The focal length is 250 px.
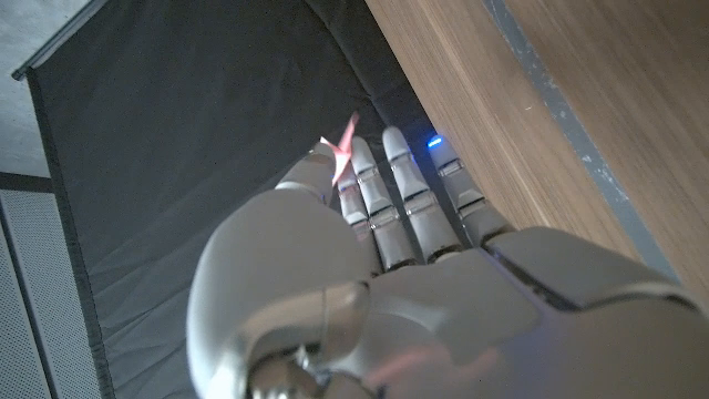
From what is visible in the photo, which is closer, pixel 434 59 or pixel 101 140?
pixel 434 59

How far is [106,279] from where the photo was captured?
55.1cm

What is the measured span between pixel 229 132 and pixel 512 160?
52.2 cm

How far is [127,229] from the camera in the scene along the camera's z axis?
1.824ft

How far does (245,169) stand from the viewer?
51.8cm

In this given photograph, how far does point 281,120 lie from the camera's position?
0.52 m

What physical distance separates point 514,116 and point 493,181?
0.402ft

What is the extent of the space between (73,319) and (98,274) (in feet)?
0.35

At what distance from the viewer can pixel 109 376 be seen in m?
0.52

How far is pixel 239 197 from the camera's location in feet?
1.68

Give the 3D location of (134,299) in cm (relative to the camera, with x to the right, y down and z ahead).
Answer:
(-46.3, 18.6, 53.2)

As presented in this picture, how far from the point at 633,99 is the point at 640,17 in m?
0.04

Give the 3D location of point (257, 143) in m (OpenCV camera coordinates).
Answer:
(-0.193, -0.121, 0.519)

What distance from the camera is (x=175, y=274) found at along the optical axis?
52.0 cm

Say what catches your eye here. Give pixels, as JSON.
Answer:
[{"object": "note", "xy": [345, 141]}]

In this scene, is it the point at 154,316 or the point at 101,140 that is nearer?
the point at 154,316

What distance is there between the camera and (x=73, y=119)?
620 mm
